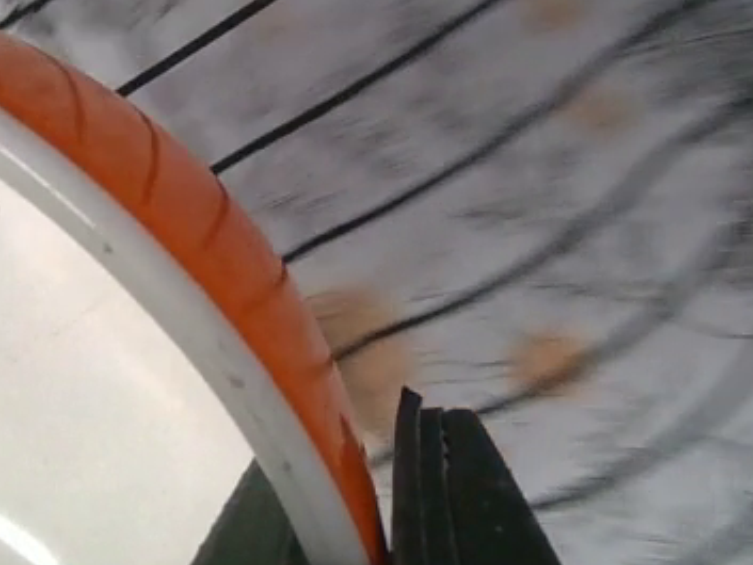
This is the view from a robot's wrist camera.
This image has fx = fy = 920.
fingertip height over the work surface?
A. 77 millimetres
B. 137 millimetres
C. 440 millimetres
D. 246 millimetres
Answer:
B.
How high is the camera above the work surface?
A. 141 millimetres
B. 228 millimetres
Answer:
B.
